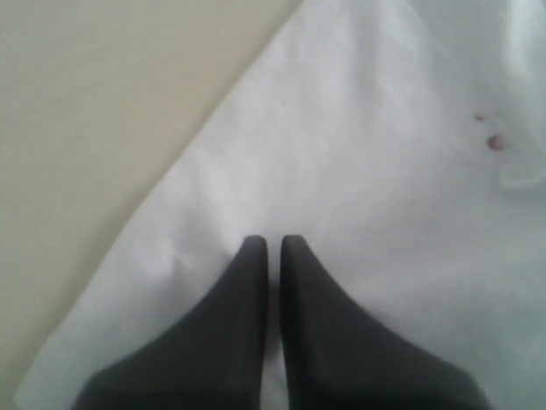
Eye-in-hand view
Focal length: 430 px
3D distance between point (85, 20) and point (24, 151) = 1.6 in
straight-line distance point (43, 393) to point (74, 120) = 2.9 in
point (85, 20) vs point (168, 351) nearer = Point (168, 351)
